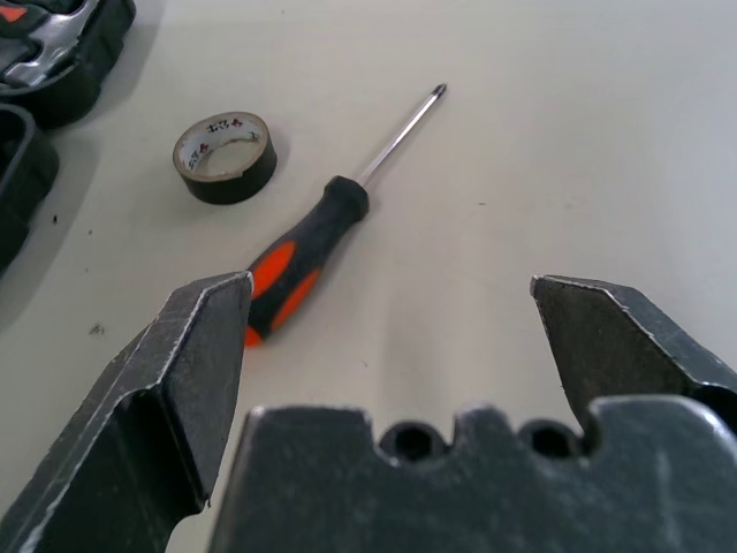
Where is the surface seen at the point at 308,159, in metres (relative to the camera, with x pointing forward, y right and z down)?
(0.239, -0.029, -0.060)

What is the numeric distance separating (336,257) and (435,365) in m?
0.07

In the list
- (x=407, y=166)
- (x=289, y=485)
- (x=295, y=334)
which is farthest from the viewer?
(x=407, y=166)

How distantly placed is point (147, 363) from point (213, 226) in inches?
6.76

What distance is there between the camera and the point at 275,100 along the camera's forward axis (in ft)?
0.87

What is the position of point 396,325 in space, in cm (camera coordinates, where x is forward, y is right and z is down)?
(18.6, 1.3, 2.0)

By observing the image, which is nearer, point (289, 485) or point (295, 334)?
point (289, 485)

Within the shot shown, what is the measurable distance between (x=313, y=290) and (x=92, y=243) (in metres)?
0.12

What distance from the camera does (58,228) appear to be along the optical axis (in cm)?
23.3

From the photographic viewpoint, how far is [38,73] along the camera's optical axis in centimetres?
26.7

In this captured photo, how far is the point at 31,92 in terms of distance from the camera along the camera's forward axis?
260 millimetres

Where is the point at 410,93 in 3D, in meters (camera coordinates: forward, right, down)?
(0.256, 0.026, -0.102)

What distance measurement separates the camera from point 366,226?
0.698ft

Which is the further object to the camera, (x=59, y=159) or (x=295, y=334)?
(x=59, y=159)

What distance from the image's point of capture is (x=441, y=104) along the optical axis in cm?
24.9

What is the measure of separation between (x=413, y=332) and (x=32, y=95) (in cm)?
25.7

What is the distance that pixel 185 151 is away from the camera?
0.765 ft

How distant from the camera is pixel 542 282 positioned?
0.10 m

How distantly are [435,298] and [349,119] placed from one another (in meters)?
0.12

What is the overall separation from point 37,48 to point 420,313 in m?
0.29

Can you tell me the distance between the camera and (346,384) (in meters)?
0.18

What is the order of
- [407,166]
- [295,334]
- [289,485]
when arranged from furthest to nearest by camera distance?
1. [407,166]
2. [295,334]
3. [289,485]
